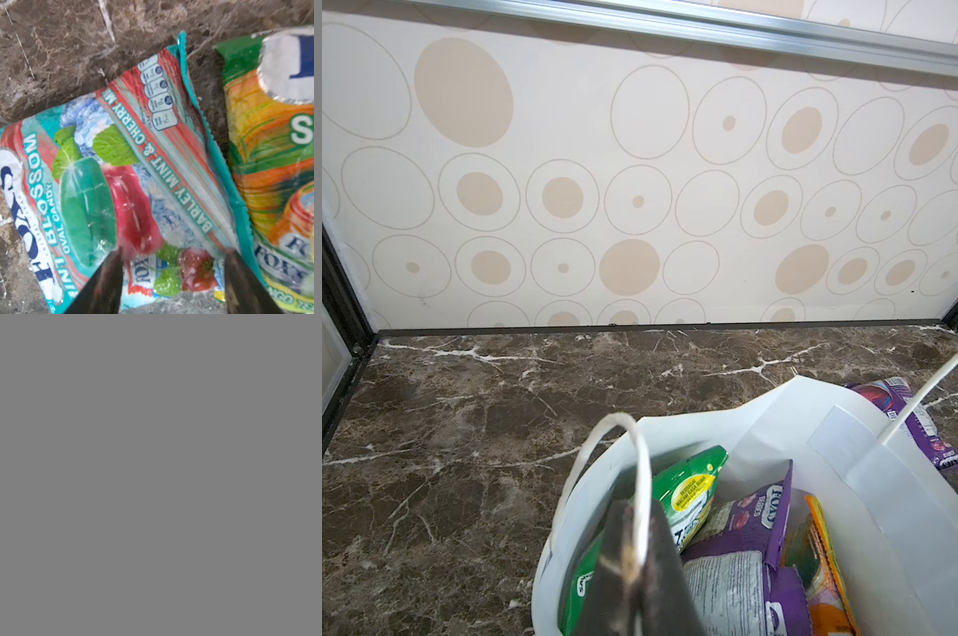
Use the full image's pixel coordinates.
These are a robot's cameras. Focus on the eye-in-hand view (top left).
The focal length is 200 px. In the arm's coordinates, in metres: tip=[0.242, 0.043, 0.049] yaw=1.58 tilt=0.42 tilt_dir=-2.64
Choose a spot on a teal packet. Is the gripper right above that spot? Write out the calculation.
Teal packet: at (103, 169)
Going straight down, the gripper lands at: (171, 257)
Gap right in the picture: about -0.036 m
Gap up in the picture: about 0.038 m
Picture right, in the arm's axes = (cos(yaw), sin(yaw)) = (cos(1.58), sin(1.58)) = (-0.009, 1.000)
Picture up, in the arm's axes = (-sin(yaw), cos(yaw)) = (-1.000, -0.009)
Move = gap right * picture right + gap up * picture up = -0.036 * (-0.009, 1.000) + 0.038 * (-1.000, -0.009) = (-0.038, -0.036) m
Target = tip + move = (0.242, 0.043) + (-0.038, -0.036) = (0.204, 0.007) m
Length of the move = sqrt((-0.038)^2 + (-0.036)^2) = 0.052 m
Lined up (within 0.02 m)? 0.052 >= 0.02, so no
